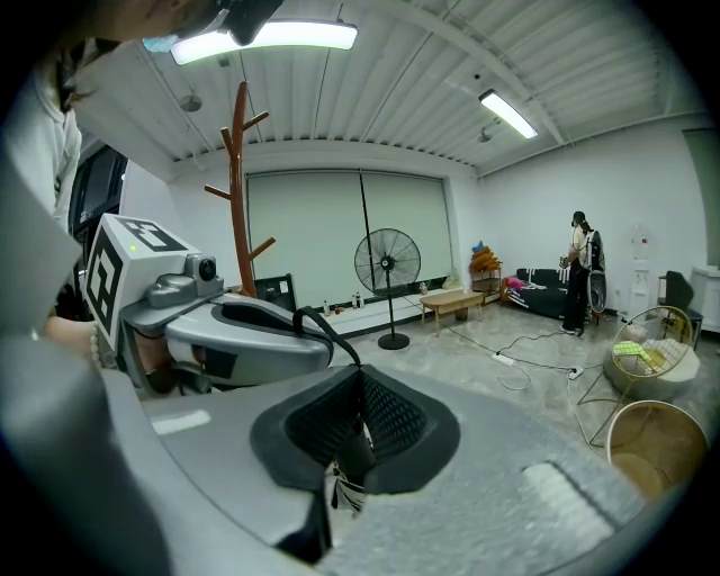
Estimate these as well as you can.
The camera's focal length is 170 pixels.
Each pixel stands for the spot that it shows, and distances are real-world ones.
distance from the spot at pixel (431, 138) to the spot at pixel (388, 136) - 2.2 feet
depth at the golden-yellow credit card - not in this picture
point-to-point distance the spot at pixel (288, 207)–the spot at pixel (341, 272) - 3.9 feet
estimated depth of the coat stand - 1.2 feet
